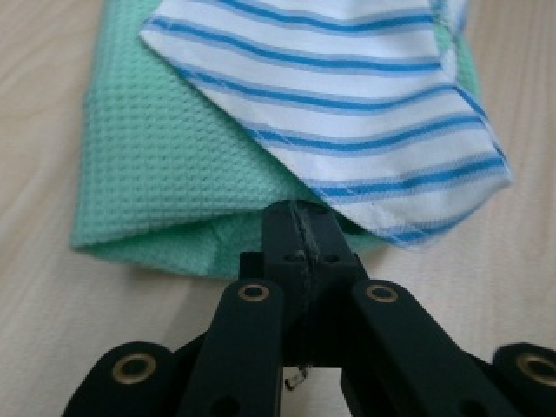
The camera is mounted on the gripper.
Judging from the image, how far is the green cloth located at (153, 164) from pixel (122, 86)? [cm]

2.2 centimetres

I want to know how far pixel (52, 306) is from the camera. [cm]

10.1 centimetres

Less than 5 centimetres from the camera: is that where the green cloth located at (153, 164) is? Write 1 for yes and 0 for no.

0

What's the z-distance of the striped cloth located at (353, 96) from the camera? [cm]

10.1 centimetres

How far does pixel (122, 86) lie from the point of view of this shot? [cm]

8.8 centimetres

